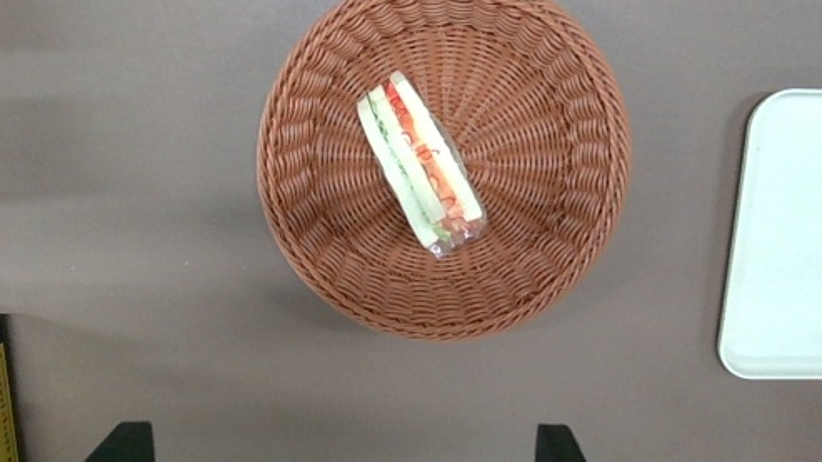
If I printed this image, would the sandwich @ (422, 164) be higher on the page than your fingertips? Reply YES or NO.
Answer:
YES
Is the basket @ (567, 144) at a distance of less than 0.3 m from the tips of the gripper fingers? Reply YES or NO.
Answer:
NO
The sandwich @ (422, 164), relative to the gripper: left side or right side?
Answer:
right
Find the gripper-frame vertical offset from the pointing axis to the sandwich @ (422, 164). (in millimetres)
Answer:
up 46 mm
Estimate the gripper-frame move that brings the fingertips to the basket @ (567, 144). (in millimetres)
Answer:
right 157 mm, then up 58 mm, then forward 395 mm
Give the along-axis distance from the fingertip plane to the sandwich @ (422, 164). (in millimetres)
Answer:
319 mm
